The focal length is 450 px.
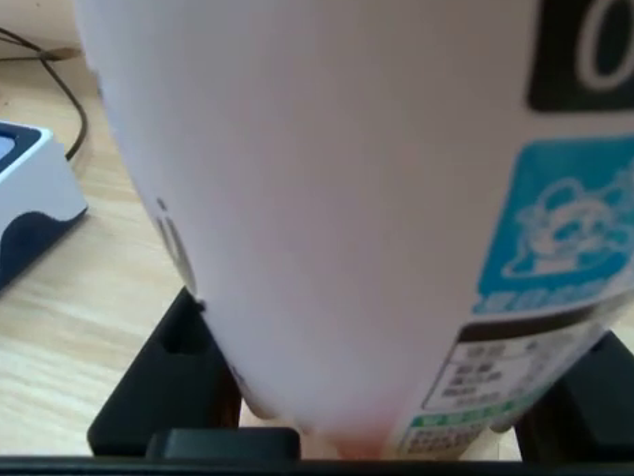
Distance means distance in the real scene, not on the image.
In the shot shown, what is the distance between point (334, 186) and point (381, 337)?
0.072 ft

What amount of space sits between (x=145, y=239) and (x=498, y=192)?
31.2 centimetres

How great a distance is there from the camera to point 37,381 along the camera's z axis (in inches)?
9.41

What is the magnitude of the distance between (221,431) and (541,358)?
0.151 feet

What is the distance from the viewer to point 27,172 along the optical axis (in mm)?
279

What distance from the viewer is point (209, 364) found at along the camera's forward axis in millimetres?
80

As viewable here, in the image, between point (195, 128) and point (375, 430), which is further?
point (375, 430)

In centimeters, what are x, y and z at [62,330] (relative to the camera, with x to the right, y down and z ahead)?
(-14.6, 5.3, 26.2)

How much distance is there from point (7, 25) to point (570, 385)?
76.4cm

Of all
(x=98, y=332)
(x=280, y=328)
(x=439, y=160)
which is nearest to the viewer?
(x=439, y=160)

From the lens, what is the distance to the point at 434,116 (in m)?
0.04

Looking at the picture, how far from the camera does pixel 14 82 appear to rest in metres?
0.52

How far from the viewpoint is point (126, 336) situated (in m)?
0.26

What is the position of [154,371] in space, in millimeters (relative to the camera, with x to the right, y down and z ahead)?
(-28, 23, 79)

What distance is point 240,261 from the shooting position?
5.3 centimetres

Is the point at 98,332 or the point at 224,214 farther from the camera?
the point at 98,332

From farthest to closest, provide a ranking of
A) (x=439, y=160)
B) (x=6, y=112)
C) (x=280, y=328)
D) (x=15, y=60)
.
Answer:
(x=15, y=60) > (x=6, y=112) > (x=280, y=328) > (x=439, y=160)

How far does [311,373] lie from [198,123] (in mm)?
38

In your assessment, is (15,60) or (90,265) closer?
(90,265)

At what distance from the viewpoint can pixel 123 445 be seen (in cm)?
6.7

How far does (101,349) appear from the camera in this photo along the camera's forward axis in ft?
0.83

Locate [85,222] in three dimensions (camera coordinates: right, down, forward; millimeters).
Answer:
(-169, -11, 334)

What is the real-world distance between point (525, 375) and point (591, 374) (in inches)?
0.90
